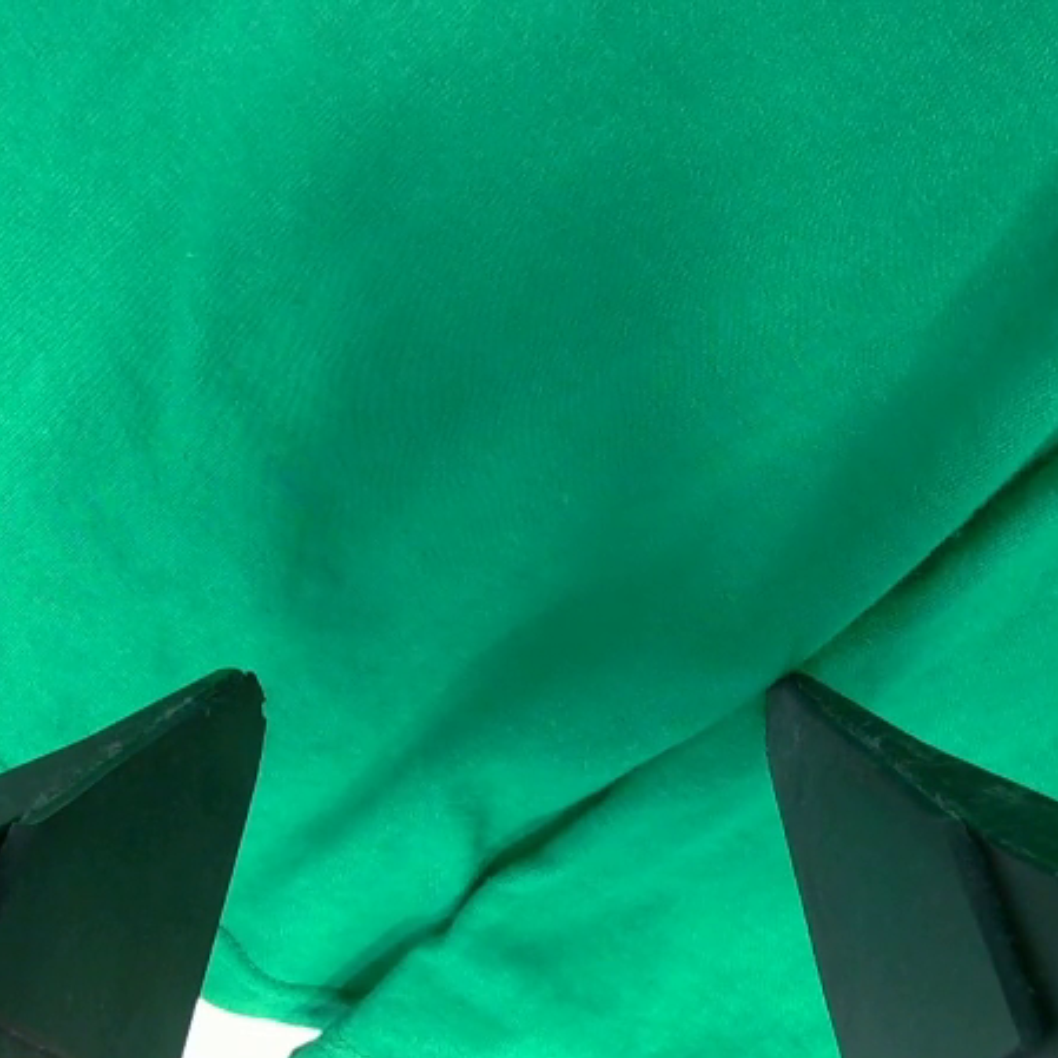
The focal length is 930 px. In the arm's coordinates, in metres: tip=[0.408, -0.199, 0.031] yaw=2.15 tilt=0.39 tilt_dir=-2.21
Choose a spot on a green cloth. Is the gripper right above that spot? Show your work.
Green cloth: pixel (517, 378)
Going straight down, the gripper lands at: (518, 648)
Error right in the image ≈ 0.001 m
Error up in the image ≈ 0.047 m
Image right, in the arm's axes = (cos(yaw), sin(yaw)) = (cos(2.15), sin(2.15)) = (-0.547, 0.837)
Image up, in the arm's axes = (-sin(yaw), cos(yaw)) = (-0.837, -0.547)
Move = error right * image right + error up * image up = 0.001 * (-0.547, 0.837) + 0.047 * (-0.837, -0.547) = (-0.040, -0.025) m
Goal = tip + move = (0.408, -0.199) + (-0.040, -0.025) = (0.368, -0.224) m
Distance to move = sqrt((-0.040)^2 + (-0.025)^2) = 0.047 m
Lined up (within 0.02 m)? 0.047 >= 0.02, so no
